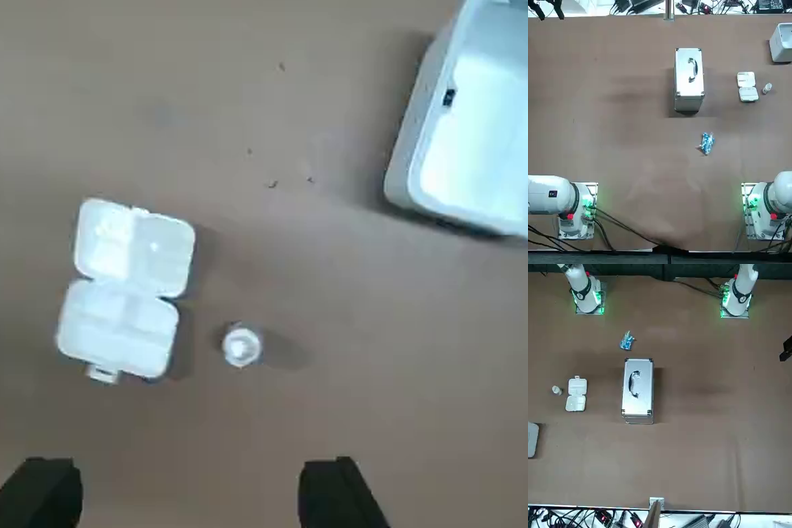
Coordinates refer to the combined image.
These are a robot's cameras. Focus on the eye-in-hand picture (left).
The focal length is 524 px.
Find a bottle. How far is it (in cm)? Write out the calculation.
Location: (241, 343)
Endpoints: (224, 335), (257, 359)
Size in pixels = sqrt((257 - 224)^2 + (359 - 335)^2) = 41 px
Physical size ≈ 3.6 cm
Distance = focal length * physical size / size in pixels = 524 * 3.6 / 41 = 46.0 cm
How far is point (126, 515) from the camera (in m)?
0.560
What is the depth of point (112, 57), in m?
0.475
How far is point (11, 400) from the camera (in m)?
0.549
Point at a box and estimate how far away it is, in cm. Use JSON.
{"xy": [127, 292], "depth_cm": 50.0}
